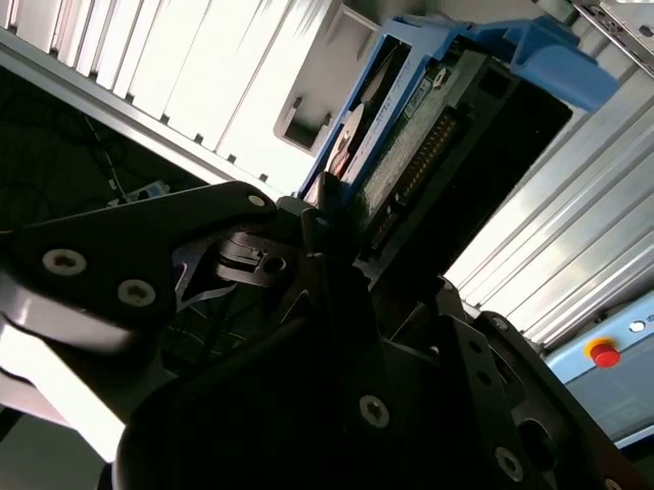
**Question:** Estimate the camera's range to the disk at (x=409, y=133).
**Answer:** 11.8cm

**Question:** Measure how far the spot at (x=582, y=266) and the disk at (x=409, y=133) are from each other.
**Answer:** 47.3cm

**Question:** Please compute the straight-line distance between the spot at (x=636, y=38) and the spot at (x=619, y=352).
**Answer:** 38.0cm

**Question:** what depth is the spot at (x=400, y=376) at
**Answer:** 8.6cm

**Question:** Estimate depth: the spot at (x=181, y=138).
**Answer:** 43.4cm

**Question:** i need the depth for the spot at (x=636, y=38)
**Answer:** 31.5cm

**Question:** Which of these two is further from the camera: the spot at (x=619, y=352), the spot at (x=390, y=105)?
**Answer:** the spot at (x=619, y=352)

